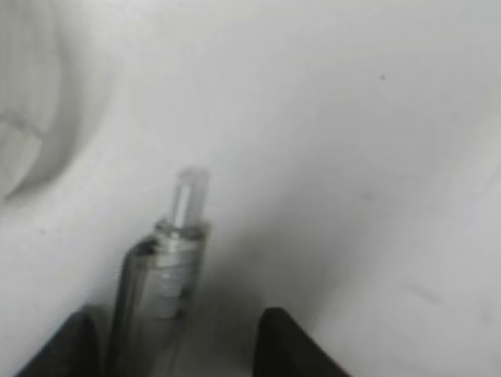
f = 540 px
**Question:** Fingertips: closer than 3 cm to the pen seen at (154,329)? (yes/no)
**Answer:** Yes.

